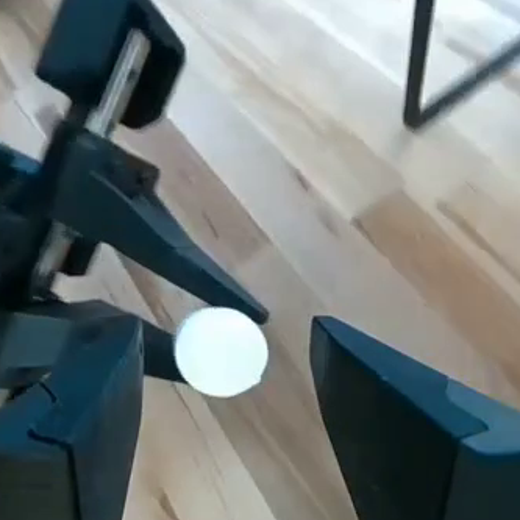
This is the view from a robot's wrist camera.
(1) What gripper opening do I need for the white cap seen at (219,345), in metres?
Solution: 0.026 m.
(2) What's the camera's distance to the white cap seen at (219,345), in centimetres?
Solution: 14.3 cm.
